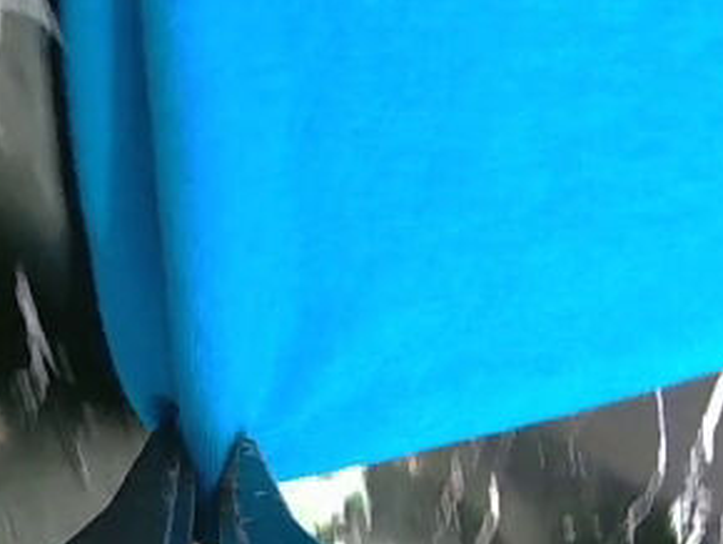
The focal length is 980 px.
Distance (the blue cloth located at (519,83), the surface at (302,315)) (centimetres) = 5.0
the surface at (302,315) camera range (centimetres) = 14.6
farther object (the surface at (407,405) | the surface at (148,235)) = surface at (407,405)
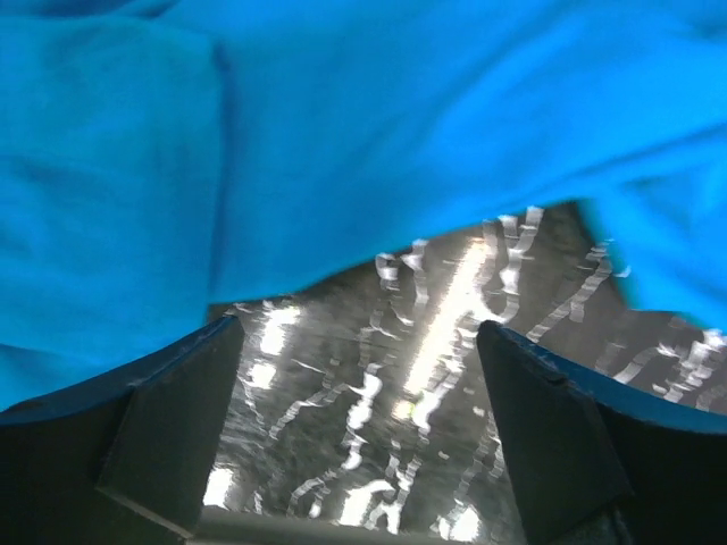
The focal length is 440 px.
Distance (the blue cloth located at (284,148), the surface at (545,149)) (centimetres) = 10.7
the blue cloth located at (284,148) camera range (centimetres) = 16.6
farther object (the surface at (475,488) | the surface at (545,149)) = surface at (475,488)
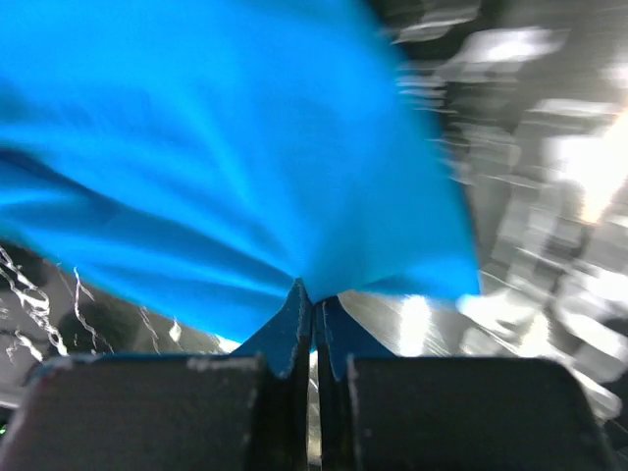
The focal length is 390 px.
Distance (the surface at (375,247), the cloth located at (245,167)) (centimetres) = 5.9
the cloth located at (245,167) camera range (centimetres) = 14.6
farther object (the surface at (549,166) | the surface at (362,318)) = surface at (362,318)
